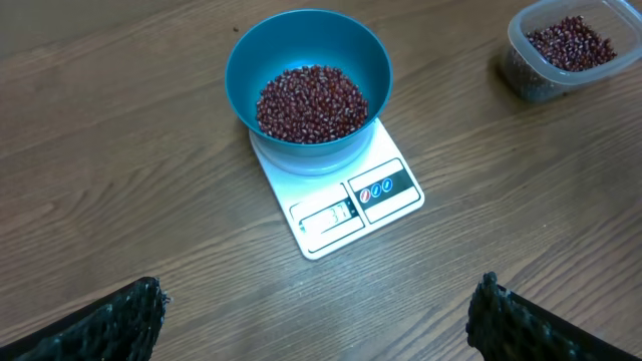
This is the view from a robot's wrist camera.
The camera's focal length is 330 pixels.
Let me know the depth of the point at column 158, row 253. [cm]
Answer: 36.0 centimetres.
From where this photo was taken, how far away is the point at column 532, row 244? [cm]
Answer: That's 36.6 centimetres.
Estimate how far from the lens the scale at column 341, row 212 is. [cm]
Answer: It's roughly 36.0 centimetres from the lens.
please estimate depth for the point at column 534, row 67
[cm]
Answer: Close to 37.4 centimetres.
